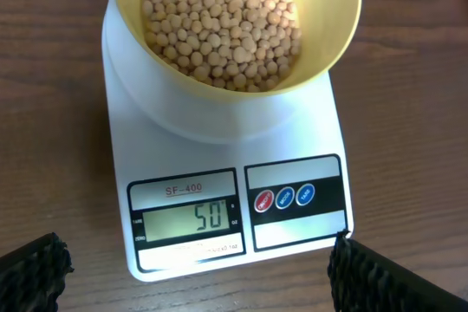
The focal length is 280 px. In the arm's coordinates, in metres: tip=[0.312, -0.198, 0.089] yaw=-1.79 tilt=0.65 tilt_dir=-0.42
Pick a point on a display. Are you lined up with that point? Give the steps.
Display: pixel (198, 217)
Spot straight below the gripper: (180, 234)
Error right in the image: about 0.010 m
Error up in the image: about 0.010 m
Image right, in the arm's axes = (cos(yaw), sin(yaw)) = (cos(-1.79), sin(-1.79)) = (-0.217, -0.976)
Image up, in the arm's axes = (-sin(yaw), cos(yaw)) = (0.976, -0.217)
Move = error right * image right + error up * image up = 0.010 * (-0.217, -0.976) + 0.010 * (0.976, -0.217) = (0.008, -0.012) m
Target = tip + move = (0.312, -0.198) + (0.008, -0.012) = (0.320, -0.210) m
Distance to move = sqrt(0.008^2 + (-0.012)^2) = 0.014 m
Lined up (within 0.02 m)? 0.014 < 0.02, so yes
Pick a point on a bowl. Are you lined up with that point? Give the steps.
Bowl: pixel (327, 16)
Spot straight below the gripper: (180, 234)
Error right in the image: about 0.070 m
Error up in the image: about 0.116 m
Image right, in the arm's axes = (cos(yaw), sin(yaw)) = (cos(-1.79), sin(-1.79)) = (-0.217, -0.976)
Image up, in the arm's axes = (-sin(yaw), cos(yaw)) = (0.976, -0.217)
Move = error right * image right + error up * image up = 0.070 * (-0.217, -0.976) + 0.116 * (0.976, -0.217) = (0.098, -0.093) m
Target = tip + move = (0.312, -0.198) + (0.098, -0.093) = (0.410, -0.291) m
Distance to move = sqrt(0.098^2 + (-0.093)^2) = 0.135 m
Lined up (within 0.02 m)? 0.135 >= 0.02, so no
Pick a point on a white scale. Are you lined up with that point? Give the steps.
White scale: pixel (232, 185)
Spot straight below the gripper: (180, 234)
Error right in the image: about 0.031 m
Error up in the image: about 0.030 m
Image right, in the arm's axes = (cos(yaw), sin(yaw)) = (cos(-1.79), sin(-1.79)) = (-0.217, -0.976)
Image up, in the arm's axes = (-sin(yaw), cos(yaw)) = (0.976, -0.217)
Move = error right * image right + error up * image up = 0.031 * (-0.217, -0.976) + 0.030 * (0.976, -0.217) = (0.023, -0.037) m
Target = tip + move = (0.312, -0.198) + (0.023, -0.037) = (0.335, -0.235) m
Distance to move = sqrt(0.023^2 + (-0.037)^2) = 0.044 m
Lined up (within 0.02 m)? 0.044 >= 0.02, so no
